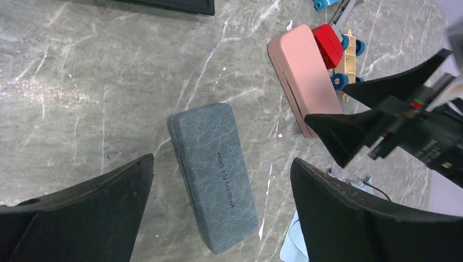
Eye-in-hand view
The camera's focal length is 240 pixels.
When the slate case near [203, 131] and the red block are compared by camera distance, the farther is the red block.
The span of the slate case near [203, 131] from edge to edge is 70 millimetres.
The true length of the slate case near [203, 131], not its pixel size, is 159 millimetres.
